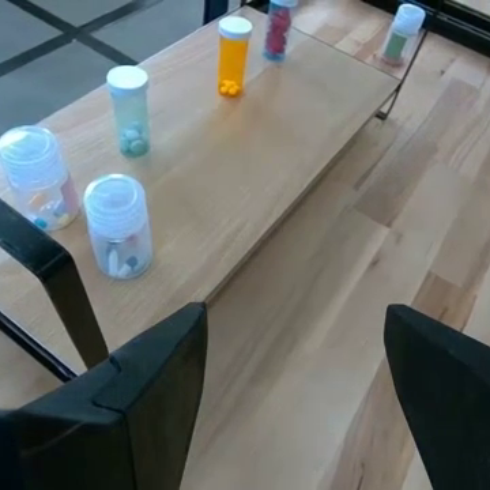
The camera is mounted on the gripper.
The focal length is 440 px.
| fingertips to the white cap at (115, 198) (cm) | 17 |
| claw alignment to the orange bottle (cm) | 3 left, 10 up |
